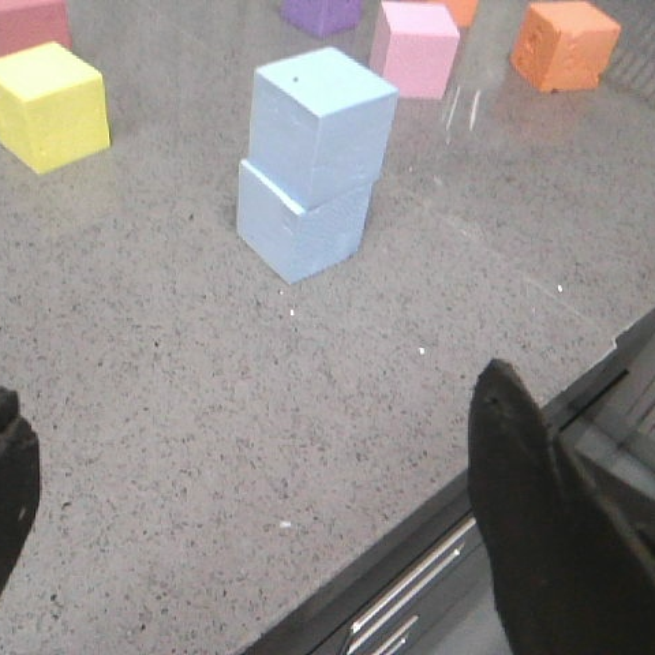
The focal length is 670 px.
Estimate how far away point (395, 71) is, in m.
0.59
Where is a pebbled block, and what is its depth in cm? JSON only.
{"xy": [300, 242], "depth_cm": 40.4}
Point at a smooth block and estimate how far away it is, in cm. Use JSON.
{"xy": [321, 109], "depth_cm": 34.7}
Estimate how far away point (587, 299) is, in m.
0.44
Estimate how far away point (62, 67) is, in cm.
47.7
